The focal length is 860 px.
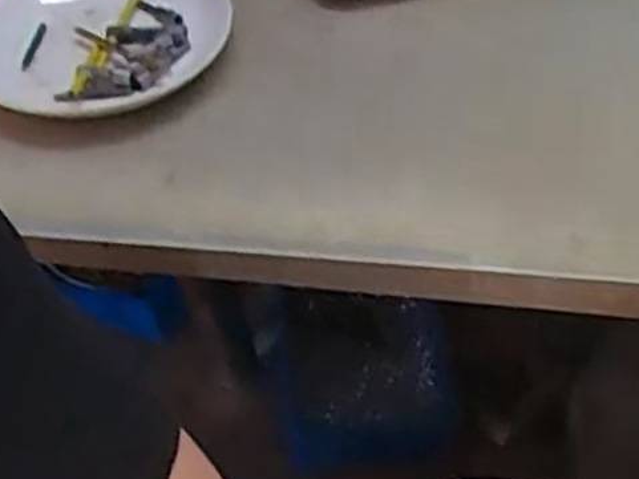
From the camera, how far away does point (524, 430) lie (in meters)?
1.201

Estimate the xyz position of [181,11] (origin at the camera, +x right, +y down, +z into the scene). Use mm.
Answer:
(-109, -182, 700)

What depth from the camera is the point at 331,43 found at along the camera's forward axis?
2.255 feet

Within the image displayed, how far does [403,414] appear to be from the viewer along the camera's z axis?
1.258m

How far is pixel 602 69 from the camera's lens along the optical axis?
2.577ft

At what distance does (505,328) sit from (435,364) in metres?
0.136

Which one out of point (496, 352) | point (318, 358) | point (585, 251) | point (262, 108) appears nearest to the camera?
point (585, 251)

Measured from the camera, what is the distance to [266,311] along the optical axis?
1254 mm

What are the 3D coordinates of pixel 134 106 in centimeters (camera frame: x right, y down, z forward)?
(-13.9, -10.1, 66.9)

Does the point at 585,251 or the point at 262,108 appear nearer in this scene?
the point at 585,251

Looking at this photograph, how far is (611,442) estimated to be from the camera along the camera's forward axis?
1.154 metres

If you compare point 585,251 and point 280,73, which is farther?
point 280,73

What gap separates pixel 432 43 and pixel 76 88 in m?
0.277

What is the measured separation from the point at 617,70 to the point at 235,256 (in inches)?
16.70

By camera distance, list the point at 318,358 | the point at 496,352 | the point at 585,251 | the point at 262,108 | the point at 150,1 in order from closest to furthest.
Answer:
the point at 585,251 → the point at 262,108 → the point at 150,1 → the point at 496,352 → the point at 318,358

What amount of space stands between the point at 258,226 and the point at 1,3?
12.36 inches

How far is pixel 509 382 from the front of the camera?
1.161m

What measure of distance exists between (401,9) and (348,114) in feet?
0.440

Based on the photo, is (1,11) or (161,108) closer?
(161,108)

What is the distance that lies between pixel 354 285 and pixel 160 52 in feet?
0.802

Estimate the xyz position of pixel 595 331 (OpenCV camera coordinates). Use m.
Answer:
(0.344, 0.114, 1.039)

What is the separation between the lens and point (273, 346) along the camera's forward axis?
1286 mm

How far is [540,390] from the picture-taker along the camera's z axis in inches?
45.21
